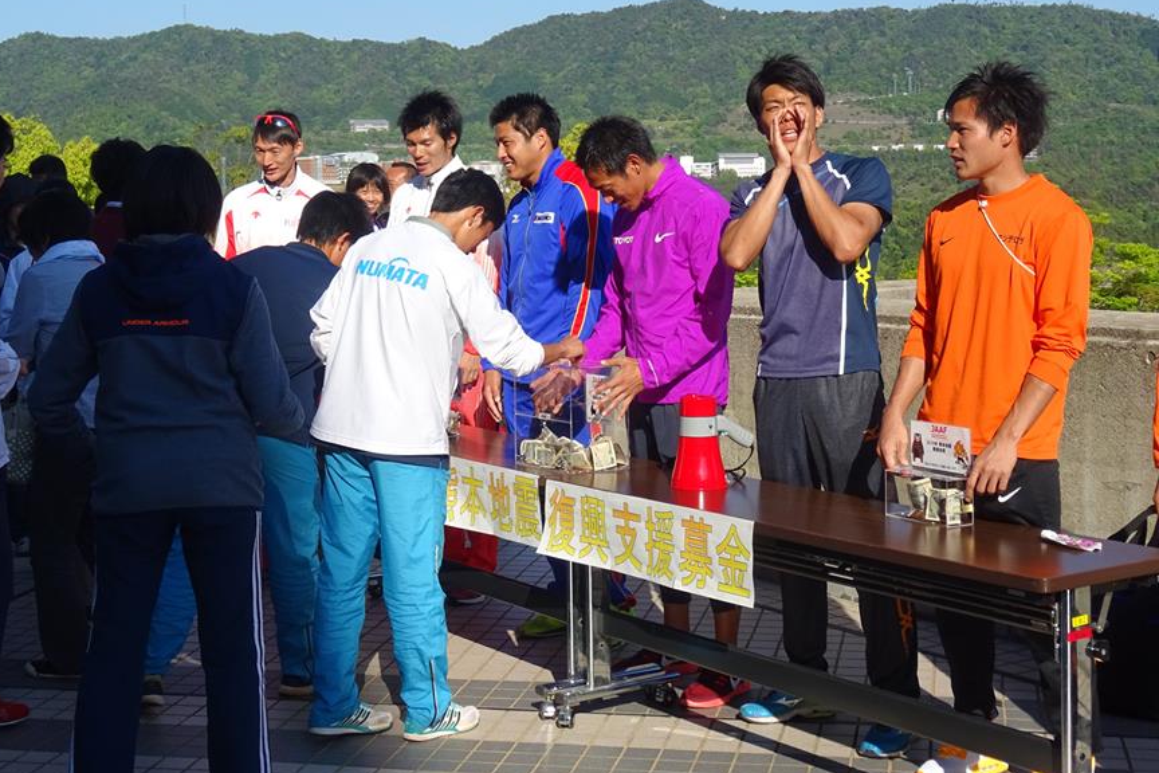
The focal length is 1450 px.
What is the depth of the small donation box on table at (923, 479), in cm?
396.9
